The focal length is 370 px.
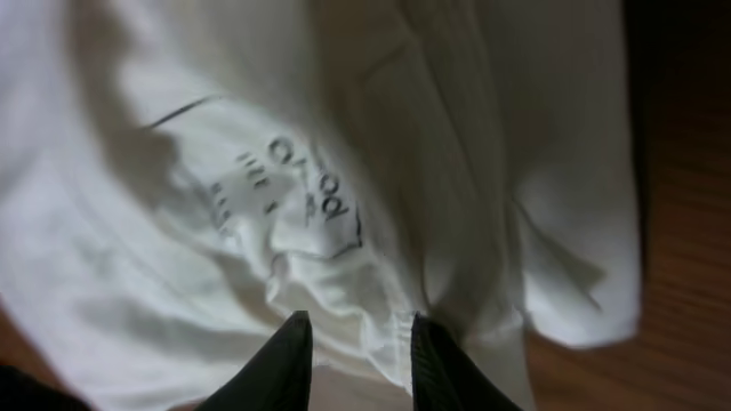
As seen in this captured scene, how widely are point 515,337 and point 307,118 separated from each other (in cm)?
10.5

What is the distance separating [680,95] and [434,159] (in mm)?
59

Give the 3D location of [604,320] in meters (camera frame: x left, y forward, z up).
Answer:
(-0.080, 0.121, -0.038)

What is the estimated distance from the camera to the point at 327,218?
11.6 centimetres

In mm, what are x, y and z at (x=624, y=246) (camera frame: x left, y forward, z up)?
(-77, 108, -12)

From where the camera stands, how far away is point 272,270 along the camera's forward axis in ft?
0.43

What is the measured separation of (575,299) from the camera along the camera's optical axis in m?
0.12

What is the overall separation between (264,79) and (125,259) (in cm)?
10.7

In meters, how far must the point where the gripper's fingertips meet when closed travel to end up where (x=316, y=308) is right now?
0.04

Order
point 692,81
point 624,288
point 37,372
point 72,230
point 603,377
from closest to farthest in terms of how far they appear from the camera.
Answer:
point 692,81 → point 624,288 → point 603,377 → point 72,230 → point 37,372

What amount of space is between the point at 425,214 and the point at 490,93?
3.8 cm

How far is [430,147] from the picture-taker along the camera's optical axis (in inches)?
4.12

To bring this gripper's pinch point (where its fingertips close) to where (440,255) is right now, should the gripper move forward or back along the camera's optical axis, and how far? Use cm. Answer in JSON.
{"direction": "forward", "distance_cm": 2.0}

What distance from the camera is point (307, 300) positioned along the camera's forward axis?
130 mm

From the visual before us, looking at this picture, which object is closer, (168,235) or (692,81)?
(692,81)

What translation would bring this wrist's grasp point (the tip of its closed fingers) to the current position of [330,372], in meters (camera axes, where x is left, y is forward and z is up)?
(0.015, 0.081, -0.045)

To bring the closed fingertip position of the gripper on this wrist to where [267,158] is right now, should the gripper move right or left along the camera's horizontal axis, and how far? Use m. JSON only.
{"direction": "left", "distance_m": 0.029}

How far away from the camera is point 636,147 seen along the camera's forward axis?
9.5cm

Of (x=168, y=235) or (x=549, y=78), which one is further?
(x=168, y=235)

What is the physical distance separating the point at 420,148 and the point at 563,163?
3.9cm

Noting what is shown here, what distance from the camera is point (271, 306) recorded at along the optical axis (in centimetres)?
14.1

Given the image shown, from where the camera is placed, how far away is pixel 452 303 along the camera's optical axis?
0.12m

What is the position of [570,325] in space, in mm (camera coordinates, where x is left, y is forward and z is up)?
(-69, 122, -40)

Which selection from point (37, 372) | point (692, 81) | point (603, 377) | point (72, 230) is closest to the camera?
point (692, 81)

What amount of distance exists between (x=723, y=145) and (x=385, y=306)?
0.10 meters

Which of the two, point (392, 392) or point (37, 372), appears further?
point (37, 372)

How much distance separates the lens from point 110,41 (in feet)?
0.38
